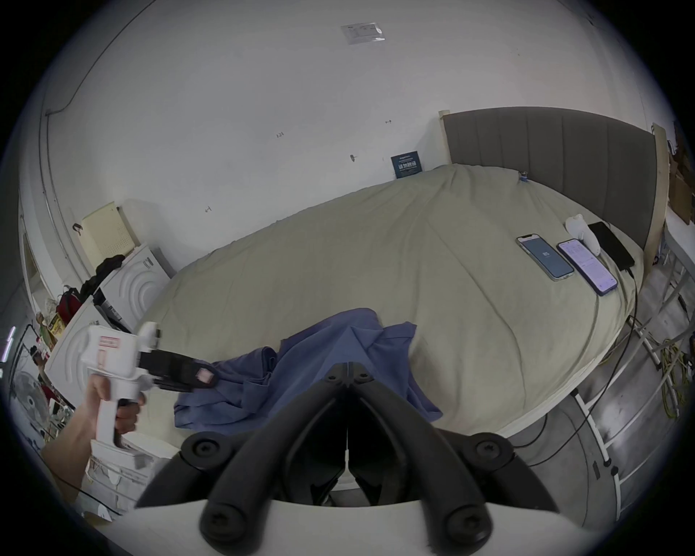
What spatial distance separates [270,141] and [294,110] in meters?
0.228

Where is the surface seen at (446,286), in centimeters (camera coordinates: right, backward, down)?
(17.7, -34.1, 1.4)

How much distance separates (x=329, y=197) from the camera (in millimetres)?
1209

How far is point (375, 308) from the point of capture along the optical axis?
35.8 cm

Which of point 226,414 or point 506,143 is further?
point 506,143

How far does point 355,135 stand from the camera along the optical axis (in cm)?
101.1

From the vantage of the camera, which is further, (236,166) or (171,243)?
(171,243)

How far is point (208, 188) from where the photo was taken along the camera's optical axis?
106.0 cm

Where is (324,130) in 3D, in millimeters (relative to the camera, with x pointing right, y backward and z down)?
(-131, -978, -849)

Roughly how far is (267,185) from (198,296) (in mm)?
787

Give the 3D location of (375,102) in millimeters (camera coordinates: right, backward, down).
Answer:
(158, -898, -1018)

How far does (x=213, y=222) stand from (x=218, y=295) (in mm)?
876

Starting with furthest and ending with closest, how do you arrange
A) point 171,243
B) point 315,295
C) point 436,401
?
point 171,243 → point 315,295 → point 436,401

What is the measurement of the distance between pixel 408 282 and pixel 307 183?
1.022 meters

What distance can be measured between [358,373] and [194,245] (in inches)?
65.67

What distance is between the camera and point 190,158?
3.023 ft

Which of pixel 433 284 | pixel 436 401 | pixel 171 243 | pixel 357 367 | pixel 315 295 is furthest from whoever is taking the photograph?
pixel 171 243

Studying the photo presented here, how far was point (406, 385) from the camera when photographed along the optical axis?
0.649 ft

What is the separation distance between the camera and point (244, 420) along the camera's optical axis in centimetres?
22.6

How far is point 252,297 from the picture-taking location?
528 mm

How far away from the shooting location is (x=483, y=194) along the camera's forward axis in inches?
21.59

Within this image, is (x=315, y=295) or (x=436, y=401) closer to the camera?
(x=436, y=401)

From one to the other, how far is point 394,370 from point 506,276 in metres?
0.277
